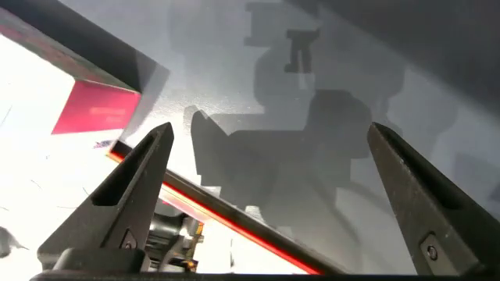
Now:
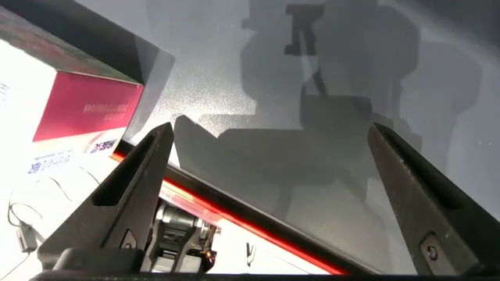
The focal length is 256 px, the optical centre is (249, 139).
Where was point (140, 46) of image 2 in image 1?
[139, 59]
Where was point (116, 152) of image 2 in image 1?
[113, 152]
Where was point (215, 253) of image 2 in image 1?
[196, 262]
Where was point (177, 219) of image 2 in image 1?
[162, 227]
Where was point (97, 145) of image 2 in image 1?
[97, 143]
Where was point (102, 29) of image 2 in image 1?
[109, 44]
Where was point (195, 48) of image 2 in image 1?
[188, 65]
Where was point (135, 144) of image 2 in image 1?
[132, 145]
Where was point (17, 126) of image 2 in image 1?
[37, 122]
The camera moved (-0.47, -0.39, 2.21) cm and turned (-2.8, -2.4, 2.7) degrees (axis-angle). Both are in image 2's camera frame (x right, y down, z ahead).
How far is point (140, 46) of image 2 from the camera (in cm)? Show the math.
Same point in image 1: (139, 59)
Lens distortion: small
Without the rotation = (139, 59) rotated by (2.8, 2.4, -2.7) degrees = (146, 52)
Disparity in x = 146 - 140 = 6 px, too small to triangulate
Depth: about 13.6 cm
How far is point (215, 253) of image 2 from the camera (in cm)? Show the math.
Same point in image 1: (196, 262)
Lens distortion: small
Without the rotation = (196, 262) rotated by (2.8, 2.4, -2.7) degrees = (213, 248)
Disparity in y = 248 - 253 = -5 px, too small to triangulate
Depth: about 87.2 cm
